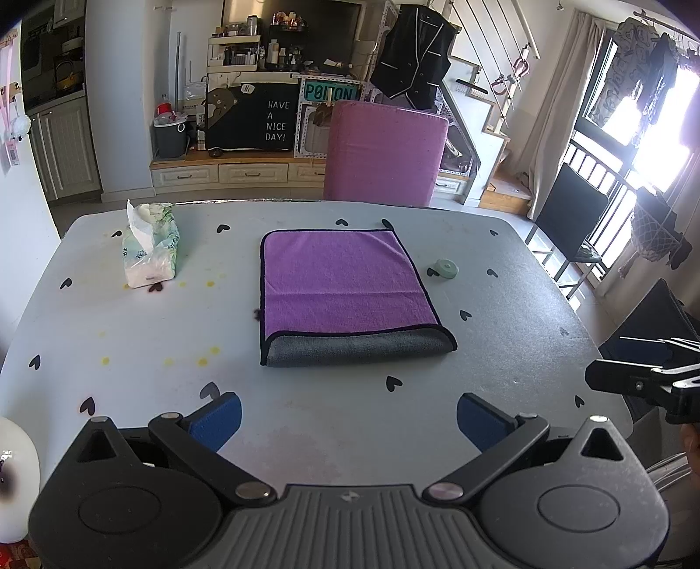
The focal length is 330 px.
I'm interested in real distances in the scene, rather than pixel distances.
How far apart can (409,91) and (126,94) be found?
1855 mm

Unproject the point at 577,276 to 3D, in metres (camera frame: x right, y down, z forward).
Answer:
(1.830, -0.340, 2.122)

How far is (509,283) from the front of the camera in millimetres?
680

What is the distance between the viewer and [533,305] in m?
0.648

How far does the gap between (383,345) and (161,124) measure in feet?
7.393

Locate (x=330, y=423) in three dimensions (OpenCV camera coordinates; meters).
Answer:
(-0.024, 0.137, 0.414)

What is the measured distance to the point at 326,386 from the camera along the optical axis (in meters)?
0.448

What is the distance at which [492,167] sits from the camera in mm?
2325

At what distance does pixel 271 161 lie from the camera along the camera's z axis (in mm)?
2022

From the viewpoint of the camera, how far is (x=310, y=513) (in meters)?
0.055

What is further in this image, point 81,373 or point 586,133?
point 586,133

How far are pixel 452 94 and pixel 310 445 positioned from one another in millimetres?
2345

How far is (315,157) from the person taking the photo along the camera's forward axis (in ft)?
6.818

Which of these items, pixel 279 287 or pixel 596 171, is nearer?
pixel 279 287

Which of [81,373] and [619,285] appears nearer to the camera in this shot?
[81,373]

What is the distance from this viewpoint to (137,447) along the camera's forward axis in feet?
0.266

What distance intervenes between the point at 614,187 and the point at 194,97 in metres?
3.488

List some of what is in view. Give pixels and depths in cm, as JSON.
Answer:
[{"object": "purple towel", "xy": [341, 281], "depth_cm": 58.3}, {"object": "tissue pack", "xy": [148, 249], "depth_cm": 46.8}, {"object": "pale table", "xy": [110, 350], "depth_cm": 40.8}, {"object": "pink chair", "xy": [384, 154], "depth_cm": 188.9}]
